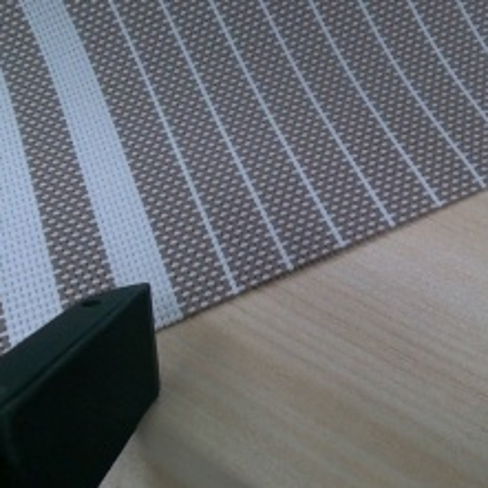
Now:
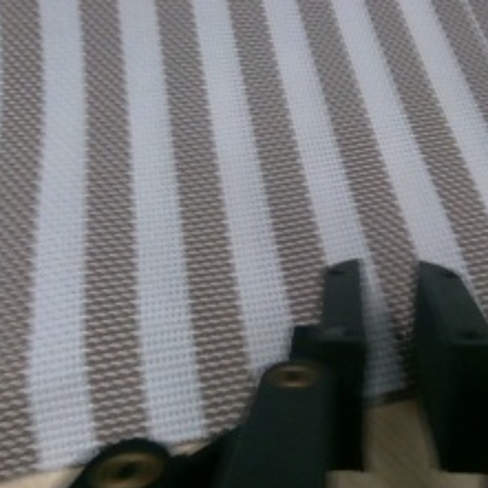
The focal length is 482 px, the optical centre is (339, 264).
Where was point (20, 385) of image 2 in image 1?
out of view
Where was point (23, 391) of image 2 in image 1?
out of view
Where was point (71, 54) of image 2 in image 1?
out of view
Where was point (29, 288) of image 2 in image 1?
out of view
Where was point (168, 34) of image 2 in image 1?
out of view
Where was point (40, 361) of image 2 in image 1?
out of view
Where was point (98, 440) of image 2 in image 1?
out of view
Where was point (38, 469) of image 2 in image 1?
out of view
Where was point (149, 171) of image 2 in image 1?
out of view
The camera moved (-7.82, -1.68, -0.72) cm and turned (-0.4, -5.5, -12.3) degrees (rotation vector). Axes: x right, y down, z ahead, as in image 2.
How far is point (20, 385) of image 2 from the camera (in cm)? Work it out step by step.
Match in image 1: out of view, so can't triangulate
Estimated depth ~ 10.8 cm
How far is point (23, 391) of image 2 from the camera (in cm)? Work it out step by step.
Match in image 1: out of view, so can't triangulate
Estimated depth ~ 10.7 cm
